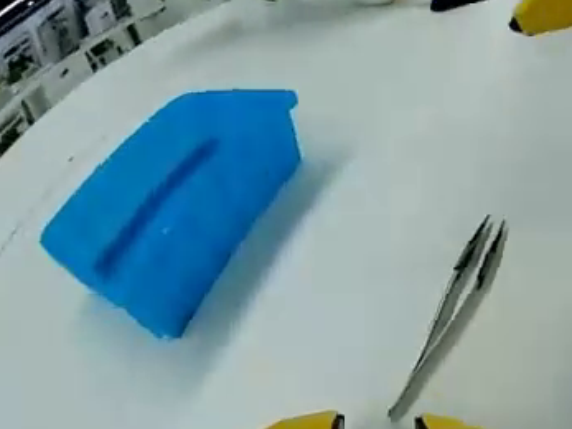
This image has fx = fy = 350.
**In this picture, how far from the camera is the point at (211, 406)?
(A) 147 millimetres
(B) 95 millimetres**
A

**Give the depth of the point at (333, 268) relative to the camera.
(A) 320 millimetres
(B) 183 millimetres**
B

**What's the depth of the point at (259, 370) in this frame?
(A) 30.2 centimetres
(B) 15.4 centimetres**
B

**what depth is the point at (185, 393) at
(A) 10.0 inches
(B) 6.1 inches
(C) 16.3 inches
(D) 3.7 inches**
B

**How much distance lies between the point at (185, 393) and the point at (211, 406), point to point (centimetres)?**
1.7 centimetres

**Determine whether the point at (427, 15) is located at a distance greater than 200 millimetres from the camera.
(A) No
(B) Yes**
B

